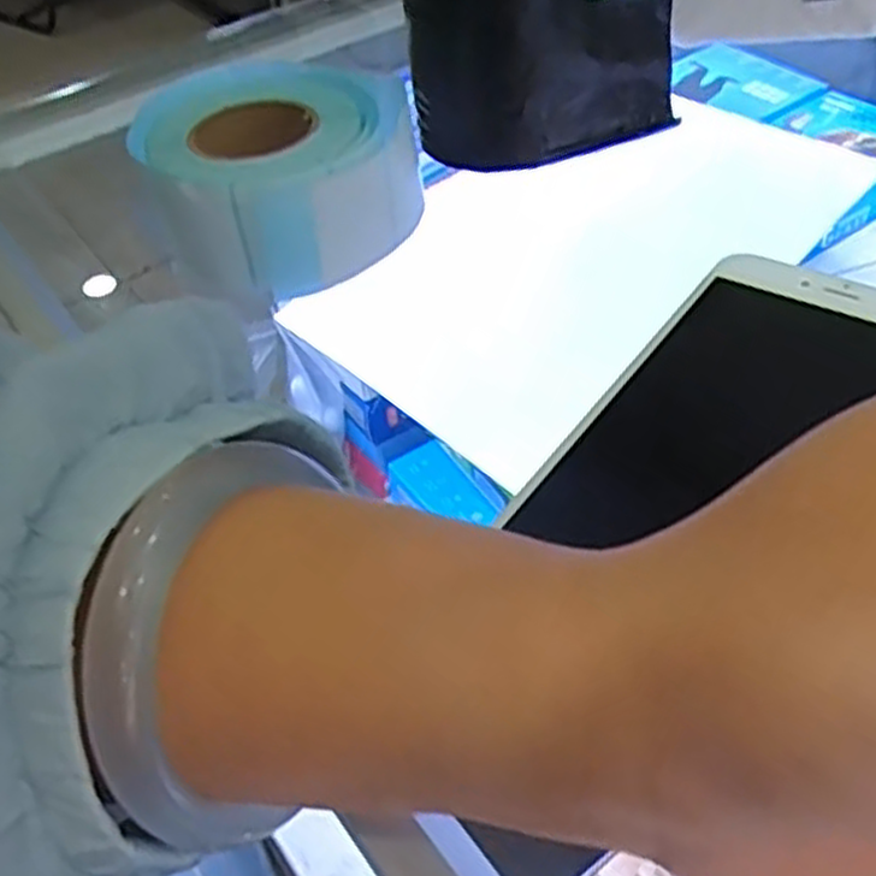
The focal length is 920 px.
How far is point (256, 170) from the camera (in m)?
0.303
